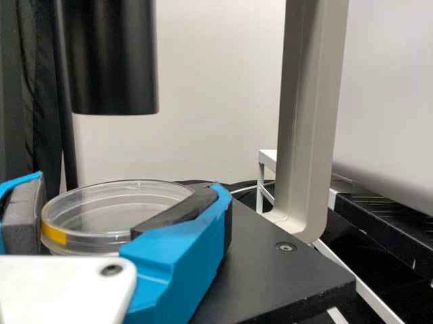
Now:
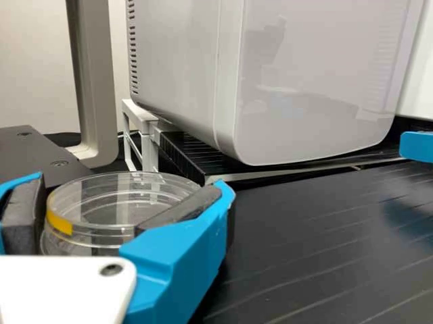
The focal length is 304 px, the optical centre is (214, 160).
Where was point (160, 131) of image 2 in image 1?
[336, 192]
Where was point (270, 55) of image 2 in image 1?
out of view
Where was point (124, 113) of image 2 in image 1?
[260, 162]
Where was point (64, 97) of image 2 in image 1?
[198, 145]
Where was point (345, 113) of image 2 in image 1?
out of view
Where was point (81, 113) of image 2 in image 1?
[283, 175]
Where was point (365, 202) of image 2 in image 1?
out of view
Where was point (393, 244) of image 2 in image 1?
out of view
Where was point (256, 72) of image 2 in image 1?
out of view
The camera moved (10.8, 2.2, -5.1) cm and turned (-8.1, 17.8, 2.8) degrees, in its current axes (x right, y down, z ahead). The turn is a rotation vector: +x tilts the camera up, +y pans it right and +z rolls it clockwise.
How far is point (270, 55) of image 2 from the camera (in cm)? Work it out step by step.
Match in image 1: out of view, so can't triangulate
Estimated depth ≈ 26.1 cm
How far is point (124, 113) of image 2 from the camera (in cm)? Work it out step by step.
Match in image 1: (260, 162)
Lens distortion: small
Without the rotation = (260, 162) rotated by (8.1, -17.8, -2.8) degrees = (164, 118)
Parallax in x = 164 - 124 = 40 px
Pixels from centre = 164 - 214 = -50 px
Depth = (focal length · move right - pixels from centre · move ahead) / parallax = (304 · 10.8 - (-50) · (-5.1)) / 40 = (3283.2 - 255) / 40 = 3028.2 / 40 = 75.7 cm
